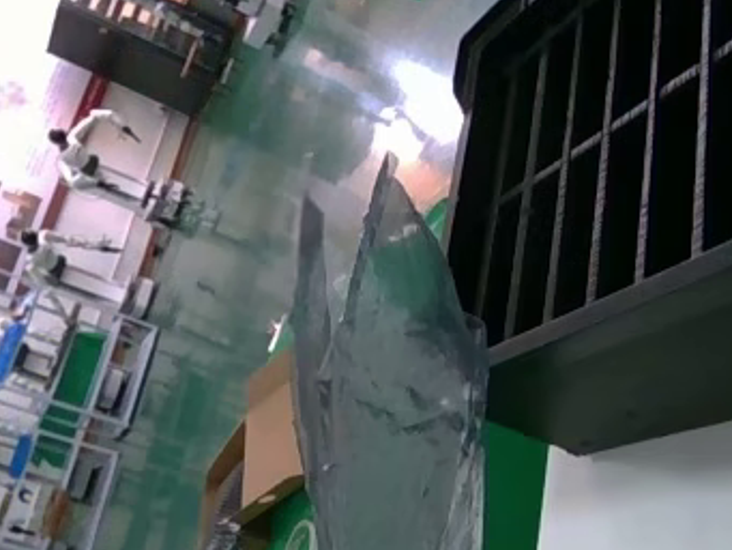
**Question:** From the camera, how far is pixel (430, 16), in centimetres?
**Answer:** 386.1 centimetres

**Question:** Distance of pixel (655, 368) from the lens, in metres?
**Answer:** 0.500 metres

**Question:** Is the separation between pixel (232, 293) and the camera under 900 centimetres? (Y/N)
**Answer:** Y

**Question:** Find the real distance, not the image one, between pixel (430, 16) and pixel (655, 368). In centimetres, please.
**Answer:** 356.6 centimetres

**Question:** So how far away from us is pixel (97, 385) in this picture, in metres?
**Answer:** 6.542 metres

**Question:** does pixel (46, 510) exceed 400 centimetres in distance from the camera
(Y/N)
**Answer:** Y

